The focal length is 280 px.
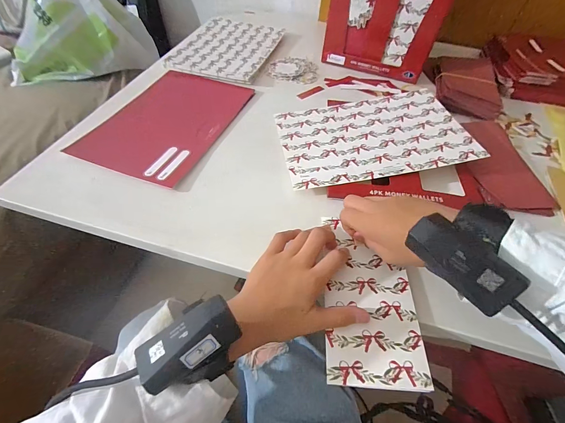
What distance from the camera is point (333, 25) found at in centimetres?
53.6

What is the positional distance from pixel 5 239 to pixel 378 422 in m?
0.867

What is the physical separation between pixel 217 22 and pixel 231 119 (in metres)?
0.373

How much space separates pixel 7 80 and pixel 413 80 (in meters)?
0.919

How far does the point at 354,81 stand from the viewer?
0.546 meters

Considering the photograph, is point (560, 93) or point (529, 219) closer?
point (529, 219)

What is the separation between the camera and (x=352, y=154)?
393mm

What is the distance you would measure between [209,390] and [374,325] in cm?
15.1

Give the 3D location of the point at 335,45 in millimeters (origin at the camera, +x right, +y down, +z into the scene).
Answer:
(106, -332, 560)

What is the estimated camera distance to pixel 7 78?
671 mm

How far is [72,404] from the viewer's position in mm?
193

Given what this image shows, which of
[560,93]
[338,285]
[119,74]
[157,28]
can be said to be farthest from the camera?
[157,28]

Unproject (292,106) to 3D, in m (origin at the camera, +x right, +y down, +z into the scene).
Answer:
(0.016, -0.177, 0.473)

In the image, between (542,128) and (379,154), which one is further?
(542,128)

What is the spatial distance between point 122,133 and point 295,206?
0.279 metres

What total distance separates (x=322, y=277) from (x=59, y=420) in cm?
21.4

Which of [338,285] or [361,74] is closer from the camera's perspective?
[338,285]

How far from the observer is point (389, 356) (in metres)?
0.244

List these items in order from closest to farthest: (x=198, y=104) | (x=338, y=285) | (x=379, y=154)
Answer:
(x=338, y=285) → (x=379, y=154) → (x=198, y=104)

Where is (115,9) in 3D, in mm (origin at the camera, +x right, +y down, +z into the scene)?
(-402, -488, 676)

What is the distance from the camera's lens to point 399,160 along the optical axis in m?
0.376

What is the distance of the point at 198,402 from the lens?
20.1cm

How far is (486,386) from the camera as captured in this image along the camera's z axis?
1.595 ft
